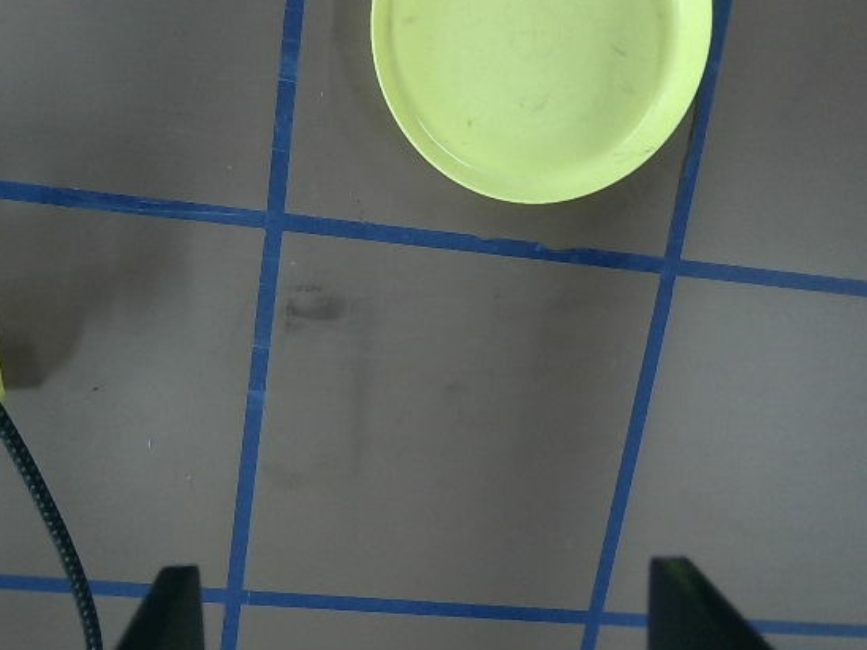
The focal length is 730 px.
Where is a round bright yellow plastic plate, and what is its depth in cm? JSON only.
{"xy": [541, 51], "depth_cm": 40.2}
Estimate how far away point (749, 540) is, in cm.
48.4
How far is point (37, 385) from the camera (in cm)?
42.3
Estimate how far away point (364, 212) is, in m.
0.42
